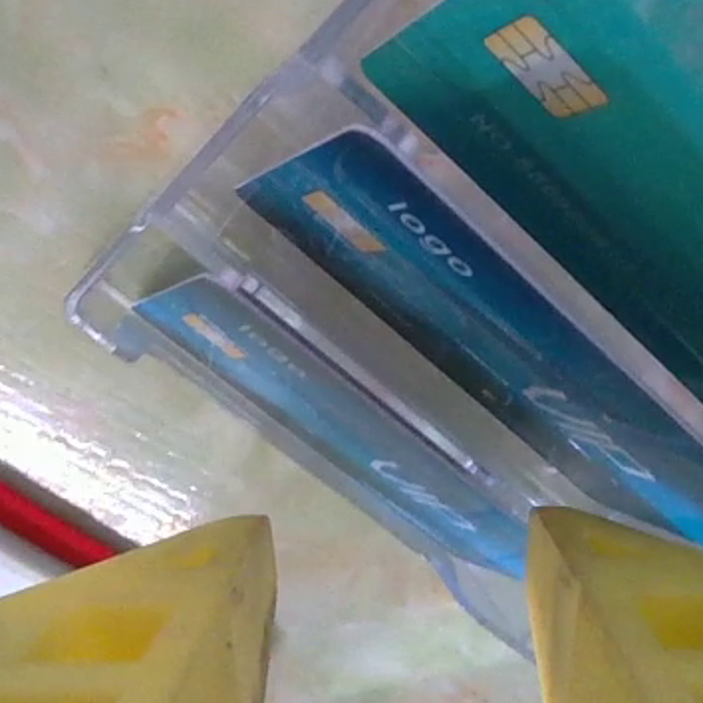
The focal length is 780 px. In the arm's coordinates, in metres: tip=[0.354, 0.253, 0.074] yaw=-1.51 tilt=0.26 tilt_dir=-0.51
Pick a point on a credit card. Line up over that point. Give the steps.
Credit card: at (652, 86)
Where the gripper would land: (374, 448)
Offset right in the picture ~ 0.019 m
Offset up in the picture ~ 0.054 m
Picture right, in the arm's axes = (cos(yaw), sin(yaw)) = (cos(-1.51), sin(-1.51)) = (0.061, -0.998)
Picture up, in the arm's axes = (-sin(yaw), cos(yaw)) = (0.998, 0.061)
Move = offset right * picture right + offset up * picture up = 0.019 * (0.061, -0.998) + 0.054 * (0.998, 0.061) = (0.055, -0.016) m
Target = tip + move = (0.354, 0.253) + (0.055, -0.016) = (0.409, 0.237) m
Distance to move = sqrt(0.055**2 + (-0.016)**2) = 0.057 m
Already lined up (within 0.02 m)? 0.057 >= 0.02, so no
